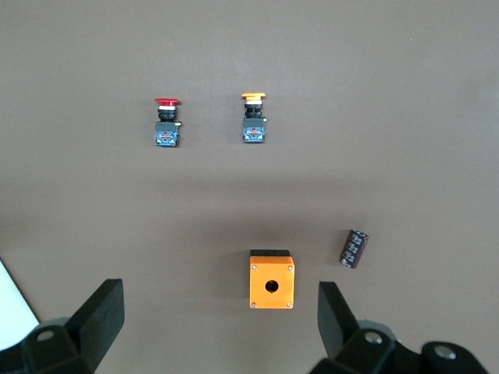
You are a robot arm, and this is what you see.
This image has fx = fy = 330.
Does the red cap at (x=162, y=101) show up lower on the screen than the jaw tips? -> No.
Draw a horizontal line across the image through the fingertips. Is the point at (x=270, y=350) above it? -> No.
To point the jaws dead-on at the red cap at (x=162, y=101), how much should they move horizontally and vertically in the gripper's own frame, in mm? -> The sideways and vertical offset from the gripper's axis to the red cap at (x=162, y=101) is 119 mm to the left and 125 mm up.
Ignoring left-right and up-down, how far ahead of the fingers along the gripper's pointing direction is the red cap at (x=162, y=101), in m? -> 0.386 m from the fingertips.
